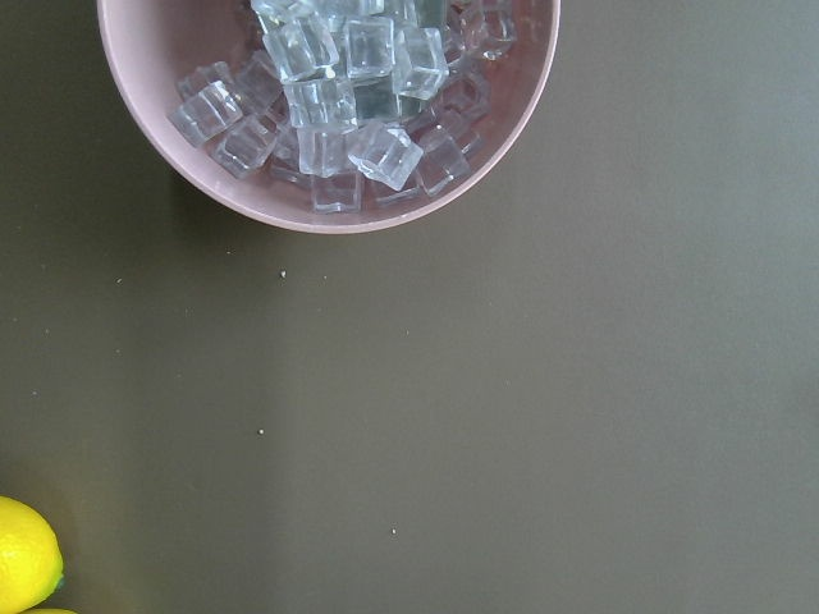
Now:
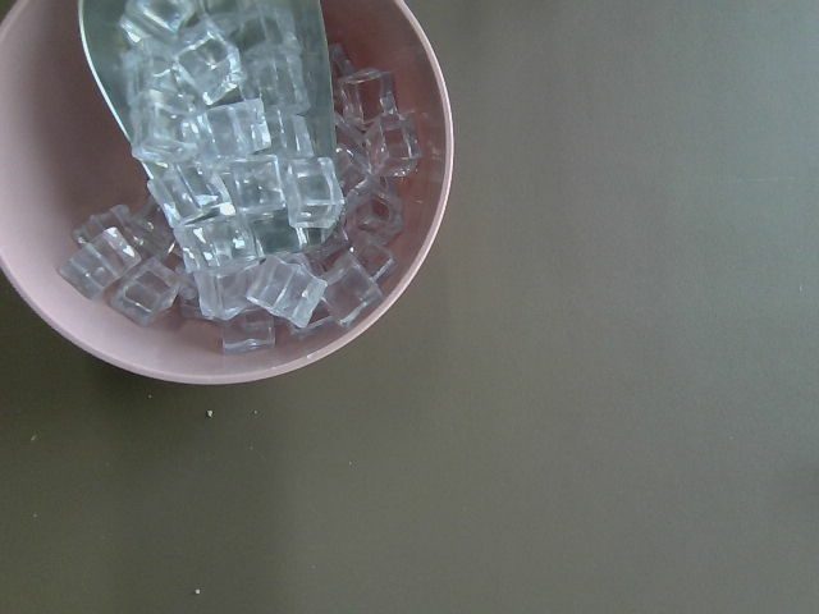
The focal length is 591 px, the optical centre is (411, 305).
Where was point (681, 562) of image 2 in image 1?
[694, 450]
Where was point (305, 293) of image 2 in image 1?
[401, 159]
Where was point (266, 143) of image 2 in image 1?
[380, 8]
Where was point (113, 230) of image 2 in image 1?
[218, 84]
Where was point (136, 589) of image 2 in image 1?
[206, 423]
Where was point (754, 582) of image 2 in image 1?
[757, 474]
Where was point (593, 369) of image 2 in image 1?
[641, 269]
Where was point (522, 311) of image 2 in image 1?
[582, 208]
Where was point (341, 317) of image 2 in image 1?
[427, 188]
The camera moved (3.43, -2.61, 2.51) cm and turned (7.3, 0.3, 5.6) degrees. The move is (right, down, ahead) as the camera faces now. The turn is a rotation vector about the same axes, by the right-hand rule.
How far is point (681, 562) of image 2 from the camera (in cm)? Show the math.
In image 1: (694, 450)
Lens distortion: small
With the camera's turn undone = (694, 450) rotated by (-7.3, -0.3, -5.6) degrees = (718, 502)
Disparity in y = 502 - 562 = -60 px
Pixels from centre = 502 - 305 = 197 px
Depth = (focal length * move down - pixels from centre * move ahead) / disparity = (591 * (-2.61) - 197 * 2.51) / (-60) = (-1542.51 - 494.47) / (-60) = -2036.98 / (-60) = 33.9 cm
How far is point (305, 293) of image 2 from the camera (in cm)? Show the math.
In image 1: (401, 159)
Lens distortion: small
With the camera's turn undone = (401, 159) rotated by (-7.3, -0.3, -5.6) degrees = (388, 239)
Disparity in x = 388 - 305 = 83 px
Pixels from centre = 388 - 411 = -23 px
Depth = (focal length * move right - pixels from centre * move ahead) / disparity = (591 * 3.43 - (-23) * 2.51) / 83 = (2027.13 - (-57.73)) / 83 = 2084.86 / 83 = 25.1 cm
